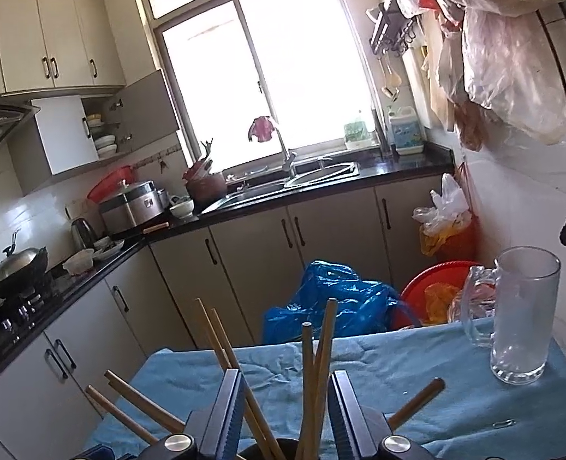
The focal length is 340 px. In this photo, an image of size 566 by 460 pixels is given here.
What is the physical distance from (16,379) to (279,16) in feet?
7.002

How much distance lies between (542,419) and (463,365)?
13.8 cm

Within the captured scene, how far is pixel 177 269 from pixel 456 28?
4.959ft

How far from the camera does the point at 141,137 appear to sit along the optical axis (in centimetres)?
197.3

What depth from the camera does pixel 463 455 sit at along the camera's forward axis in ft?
0.802

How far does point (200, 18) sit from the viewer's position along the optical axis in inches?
70.46

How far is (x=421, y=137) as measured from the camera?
156.0cm

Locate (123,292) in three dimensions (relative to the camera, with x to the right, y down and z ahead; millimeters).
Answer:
(-702, 248, 1334)

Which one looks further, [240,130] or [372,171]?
[240,130]

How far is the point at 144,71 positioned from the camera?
1.838 metres

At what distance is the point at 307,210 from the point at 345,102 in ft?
2.662

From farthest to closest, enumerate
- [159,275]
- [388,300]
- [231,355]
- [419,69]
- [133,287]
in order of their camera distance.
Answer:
[159,275], [133,287], [419,69], [388,300], [231,355]

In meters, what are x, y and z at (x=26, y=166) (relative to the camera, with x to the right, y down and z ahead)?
(-1.301, -0.398, 1.336)

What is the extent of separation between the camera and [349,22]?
1.595 m

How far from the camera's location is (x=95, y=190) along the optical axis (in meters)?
1.774

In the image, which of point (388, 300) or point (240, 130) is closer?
point (388, 300)

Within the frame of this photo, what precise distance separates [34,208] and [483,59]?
6.446 ft

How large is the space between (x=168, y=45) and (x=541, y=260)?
2265 millimetres

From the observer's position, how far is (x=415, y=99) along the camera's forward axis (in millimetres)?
1468

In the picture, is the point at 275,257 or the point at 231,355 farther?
the point at 275,257

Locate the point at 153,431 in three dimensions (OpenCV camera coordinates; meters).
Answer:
(-0.193, 0.285, 0.396)

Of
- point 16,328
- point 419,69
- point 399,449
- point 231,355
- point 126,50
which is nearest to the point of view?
point 399,449

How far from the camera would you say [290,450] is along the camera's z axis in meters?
0.227
